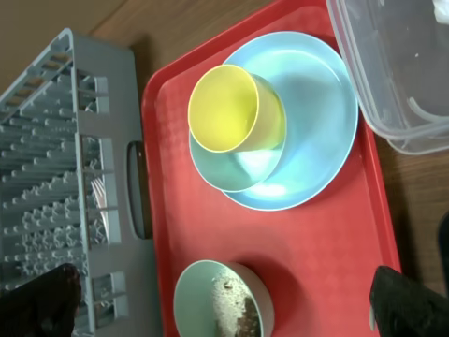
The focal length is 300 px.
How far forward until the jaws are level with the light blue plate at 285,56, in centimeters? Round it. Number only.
27
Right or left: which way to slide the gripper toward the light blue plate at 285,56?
right
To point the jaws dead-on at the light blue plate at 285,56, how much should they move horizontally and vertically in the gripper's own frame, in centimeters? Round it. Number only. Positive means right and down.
[6, -4]
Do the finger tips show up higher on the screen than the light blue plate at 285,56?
no
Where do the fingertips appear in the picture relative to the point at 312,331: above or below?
above
